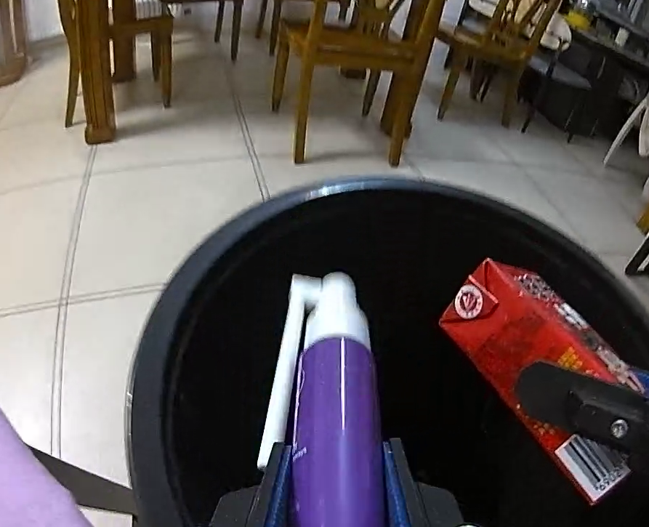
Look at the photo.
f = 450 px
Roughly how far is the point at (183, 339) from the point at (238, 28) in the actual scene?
approx. 265 centimetres
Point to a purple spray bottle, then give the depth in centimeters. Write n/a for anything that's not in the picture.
(336, 435), 11 centimetres
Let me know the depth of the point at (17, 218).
approx. 123 centimetres
